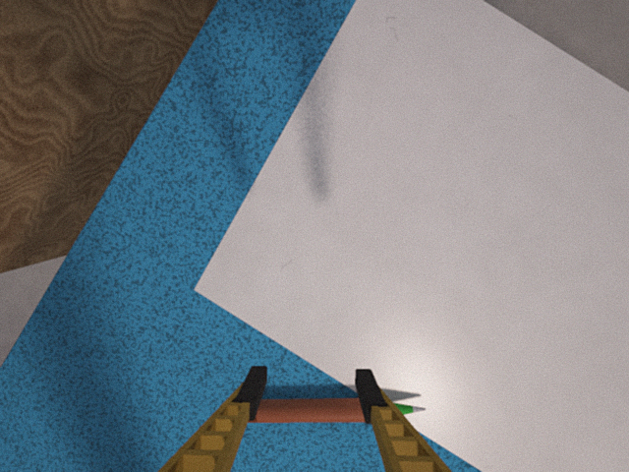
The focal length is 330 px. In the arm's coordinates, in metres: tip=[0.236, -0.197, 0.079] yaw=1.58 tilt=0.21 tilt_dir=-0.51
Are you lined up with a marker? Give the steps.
Marker: pixel (316, 410)
Going straight down, the gripper lands at: (326, 299)
Gap right in the picture: about -0.004 m
Gap up in the picture: about -0.080 m
Picture right, in the arm's axes = (cos(yaw), sin(yaw)) = (cos(1.58), sin(1.58)) = (-0.009, 1.000)
Picture up, in the arm's axes = (-sin(yaw), cos(yaw)) = (-1.000, -0.009)
Move = gap right * picture right + gap up * picture up = -0.004 * (-0.009, 1.000) + (-0.080) * (-1.000, -0.009) = (0.080, -0.003) m
Target = tip + move = (0.236, -0.197) + (0.080, -0.003) = (0.316, -0.200) m
Distance to move = sqrt(0.080^2 + (-0.003)^2) = 0.080 m
Lined up (within 0.02 m)? 0.080 >= 0.02, so no
